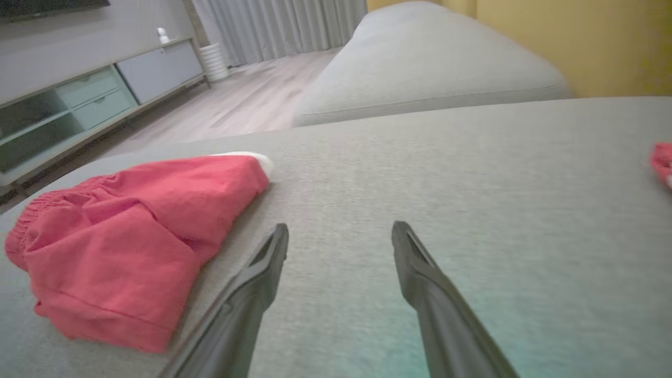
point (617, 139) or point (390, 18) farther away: point (390, 18)
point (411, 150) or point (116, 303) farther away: point (411, 150)
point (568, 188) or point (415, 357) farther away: point (568, 188)
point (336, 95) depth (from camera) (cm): 55
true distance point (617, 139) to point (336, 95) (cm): 45
